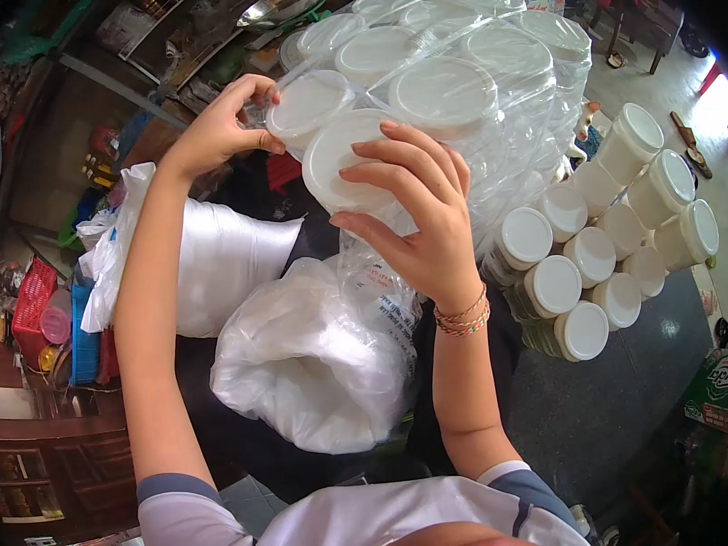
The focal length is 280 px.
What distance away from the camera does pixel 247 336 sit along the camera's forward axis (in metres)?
0.405

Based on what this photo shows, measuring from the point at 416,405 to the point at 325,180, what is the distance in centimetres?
40.9

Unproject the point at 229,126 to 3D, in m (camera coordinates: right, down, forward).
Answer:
(-0.130, -0.146, 0.225)

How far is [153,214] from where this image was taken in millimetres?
208

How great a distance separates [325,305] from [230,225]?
1.644 ft

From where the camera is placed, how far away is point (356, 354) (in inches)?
15.06

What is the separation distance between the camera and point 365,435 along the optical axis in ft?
1.353

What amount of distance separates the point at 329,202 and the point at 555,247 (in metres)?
0.423

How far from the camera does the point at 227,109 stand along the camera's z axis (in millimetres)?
219

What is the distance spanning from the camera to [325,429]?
449mm

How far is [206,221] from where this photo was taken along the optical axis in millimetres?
687

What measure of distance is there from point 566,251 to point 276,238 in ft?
2.808

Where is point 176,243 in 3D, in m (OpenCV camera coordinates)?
(-0.197, -0.033, 0.246)

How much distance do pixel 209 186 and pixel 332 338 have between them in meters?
0.944

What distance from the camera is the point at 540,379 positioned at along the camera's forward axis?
67.5 cm

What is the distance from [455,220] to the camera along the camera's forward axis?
0.188 metres

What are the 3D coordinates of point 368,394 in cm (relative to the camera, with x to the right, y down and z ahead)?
(0.8, 17.9, 38.5)
